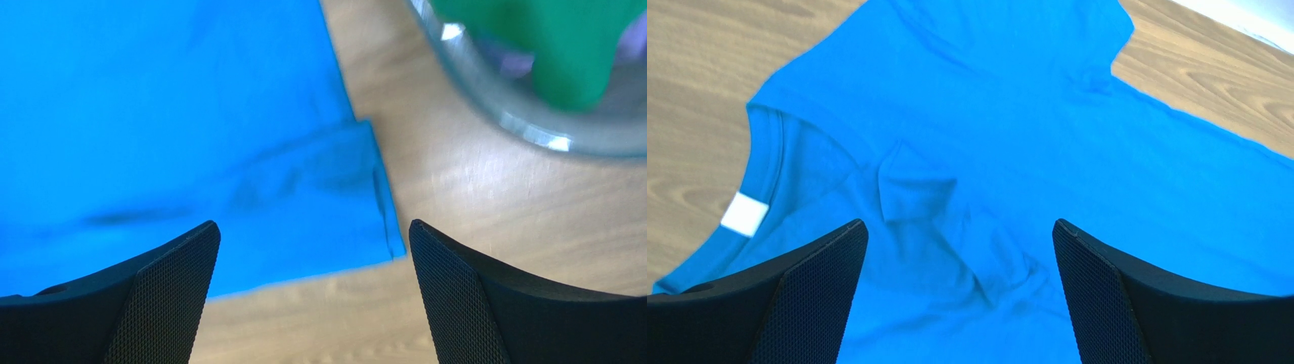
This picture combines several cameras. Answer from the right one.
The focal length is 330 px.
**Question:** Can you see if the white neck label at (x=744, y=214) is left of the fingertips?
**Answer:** Yes.

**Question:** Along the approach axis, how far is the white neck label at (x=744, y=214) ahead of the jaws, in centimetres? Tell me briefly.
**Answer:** 6.0 centimetres or so.

